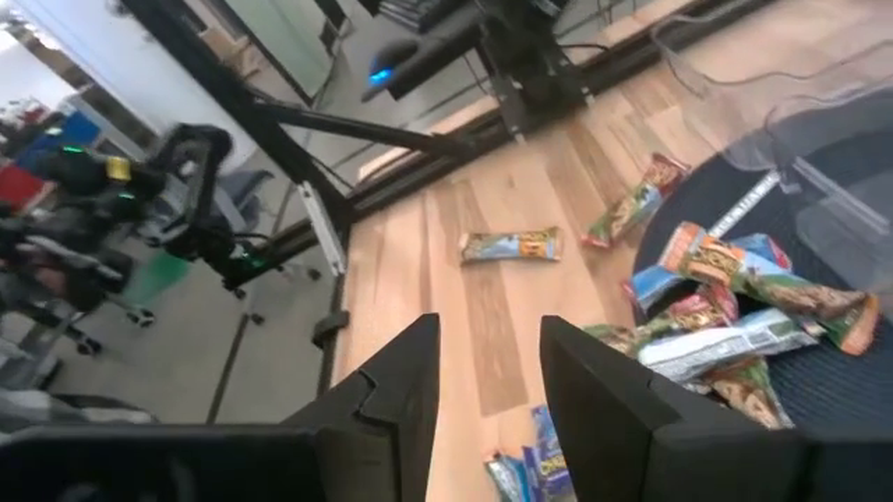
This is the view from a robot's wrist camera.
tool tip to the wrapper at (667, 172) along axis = 14in
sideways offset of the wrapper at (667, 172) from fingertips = Right 8in
